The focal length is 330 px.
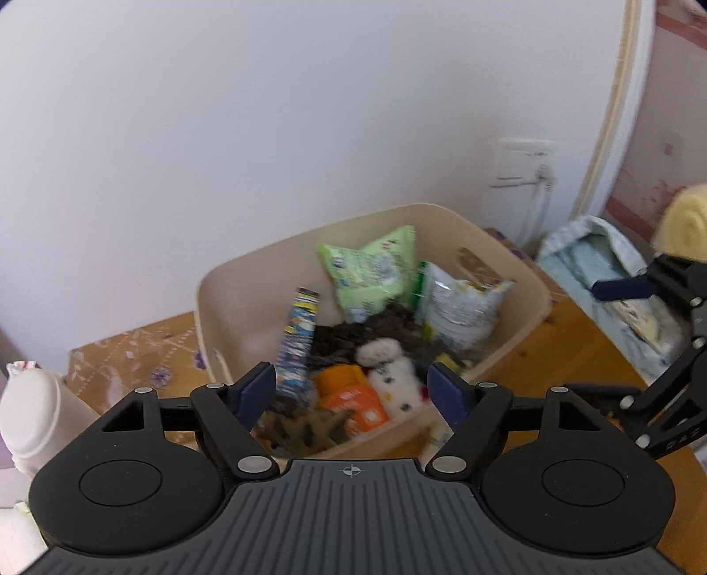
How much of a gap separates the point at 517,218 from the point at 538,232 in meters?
0.105

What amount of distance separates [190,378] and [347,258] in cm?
21.3

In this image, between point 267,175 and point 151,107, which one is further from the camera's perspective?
point 267,175

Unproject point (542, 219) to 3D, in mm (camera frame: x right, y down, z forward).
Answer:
(391, -157, 591)

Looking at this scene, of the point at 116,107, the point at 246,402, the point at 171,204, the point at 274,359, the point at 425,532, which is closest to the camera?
the point at 425,532

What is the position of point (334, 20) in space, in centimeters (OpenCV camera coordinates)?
(-1.7, -24.7, 21.9)

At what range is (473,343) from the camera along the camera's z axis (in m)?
0.297

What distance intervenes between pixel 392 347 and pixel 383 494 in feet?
0.775

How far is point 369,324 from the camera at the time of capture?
0.301 m

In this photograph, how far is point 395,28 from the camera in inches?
9.68

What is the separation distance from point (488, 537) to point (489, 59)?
45.4 cm

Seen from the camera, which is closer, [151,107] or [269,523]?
[269,523]

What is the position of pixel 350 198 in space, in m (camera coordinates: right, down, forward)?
(-0.004, -0.112, 0.372)

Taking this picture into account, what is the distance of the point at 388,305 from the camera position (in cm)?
30.8

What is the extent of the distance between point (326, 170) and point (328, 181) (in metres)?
0.013

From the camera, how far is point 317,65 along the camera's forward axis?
0.810 ft

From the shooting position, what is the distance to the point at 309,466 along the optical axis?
0.061 meters

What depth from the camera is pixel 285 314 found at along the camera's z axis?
339 mm

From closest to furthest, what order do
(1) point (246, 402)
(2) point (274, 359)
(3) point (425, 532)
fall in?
1. (3) point (425, 532)
2. (1) point (246, 402)
3. (2) point (274, 359)

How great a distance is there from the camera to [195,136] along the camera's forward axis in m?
0.241

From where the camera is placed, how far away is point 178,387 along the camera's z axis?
1.024 ft

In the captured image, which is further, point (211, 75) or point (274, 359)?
point (274, 359)

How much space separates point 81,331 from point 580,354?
651 mm
